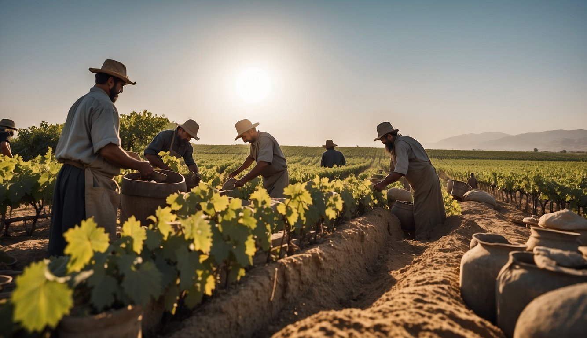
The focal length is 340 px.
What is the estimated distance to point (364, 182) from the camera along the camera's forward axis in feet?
22.7

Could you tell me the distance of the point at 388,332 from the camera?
192cm

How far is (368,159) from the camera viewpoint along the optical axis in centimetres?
6059

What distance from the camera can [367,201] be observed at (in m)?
6.03

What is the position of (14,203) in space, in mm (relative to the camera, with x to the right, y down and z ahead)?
(-4330, 536, 5195)

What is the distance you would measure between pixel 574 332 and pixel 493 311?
1043 millimetres

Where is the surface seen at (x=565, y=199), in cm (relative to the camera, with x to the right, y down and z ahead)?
(790, 89, 973)

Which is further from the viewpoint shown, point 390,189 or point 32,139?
point 32,139

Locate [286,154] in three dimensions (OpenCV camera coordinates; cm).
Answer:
(-145, -294, 6675)

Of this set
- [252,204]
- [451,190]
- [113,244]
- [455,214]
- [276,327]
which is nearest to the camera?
[113,244]

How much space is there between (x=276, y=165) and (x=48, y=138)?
25.3 metres

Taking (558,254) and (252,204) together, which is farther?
(252,204)

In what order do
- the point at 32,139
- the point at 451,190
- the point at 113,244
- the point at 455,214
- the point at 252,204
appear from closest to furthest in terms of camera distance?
the point at 113,244 < the point at 252,204 < the point at 455,214 < the point at 451,190 < the point at 32,139

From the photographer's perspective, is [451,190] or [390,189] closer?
[390,189]

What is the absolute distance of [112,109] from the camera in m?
3.04

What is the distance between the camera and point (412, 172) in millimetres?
6164

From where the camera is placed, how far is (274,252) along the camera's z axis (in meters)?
3.21

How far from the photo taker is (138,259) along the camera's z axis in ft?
5.78

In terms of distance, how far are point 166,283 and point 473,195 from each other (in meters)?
11.7

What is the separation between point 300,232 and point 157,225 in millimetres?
1821

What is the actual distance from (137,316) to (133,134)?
27.4 meters

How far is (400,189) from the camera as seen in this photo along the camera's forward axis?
25.6ft

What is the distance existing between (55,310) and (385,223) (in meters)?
5.53
